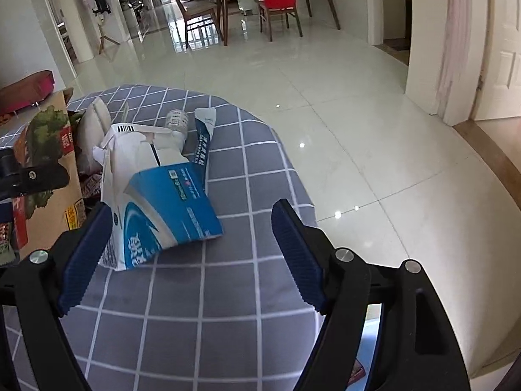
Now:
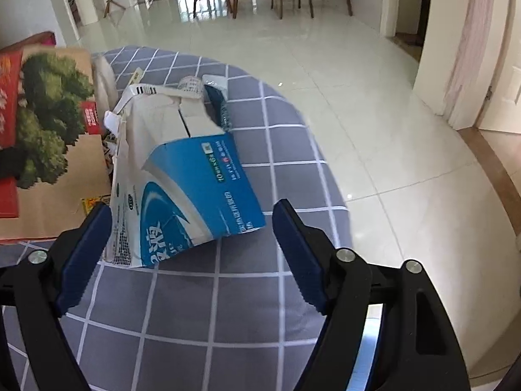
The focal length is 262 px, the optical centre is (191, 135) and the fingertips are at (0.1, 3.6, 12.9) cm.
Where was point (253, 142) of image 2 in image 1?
[232, 159]
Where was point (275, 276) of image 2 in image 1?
[250, 262]
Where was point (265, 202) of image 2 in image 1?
[238, 208]
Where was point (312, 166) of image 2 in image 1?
[281, 173]
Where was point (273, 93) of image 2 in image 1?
[249, 117]
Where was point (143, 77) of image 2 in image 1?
[137, 113]
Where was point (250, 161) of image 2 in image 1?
[228, 175]
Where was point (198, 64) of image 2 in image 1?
[185, 98]
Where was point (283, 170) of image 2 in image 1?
[257, 179]
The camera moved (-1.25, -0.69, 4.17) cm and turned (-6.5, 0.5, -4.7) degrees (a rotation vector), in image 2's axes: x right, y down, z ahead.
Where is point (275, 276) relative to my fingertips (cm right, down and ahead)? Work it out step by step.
Same point in image 1: (250, 262)
Lens distortion: too large to triangulate
Depth ≈ 11.6 cm
Right of the camera ≈ 4.3 cm
Down from the camera ≈ 7.3 cm
Offset = (right, down, depth) - fingertips = (4.3, 7.3, 11.6) - (0.1, 3.6, 12.9) = (4.2, 3.7, -1.3) cm
Would closing now pinch that exact spot? no
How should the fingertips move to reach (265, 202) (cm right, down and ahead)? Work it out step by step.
Same point in image 1: (238, 208)
Lens distortion: small
Without the rotation = (238, 208) rotated by (6.5, -0.5, 4.7) degrees = (230, 180)
Disparity in x = 230 - 265 = -35 px
Pixels from centre = 230 - 191 = 39 px
Depth = (focal length * move right - pixels from centre * move ahead) / disparity = (262 * (-1.25) - 39 * 4.17) / (-35) = (-327.5 - 162.63) / (-35) = -490.13 / (-35) = 14.0 cm
Right of the camera ≈ 4.1 cm
Down from the camera ≈ 3.8 cm
Offset = (right, down, depth) - fingertips = (4.1, 3.8, 14.0) - (0.1, 3.6, 12.9) = (4.0, 0.2, 1.1) cm
Would closing now pinch that exact spot? maybe
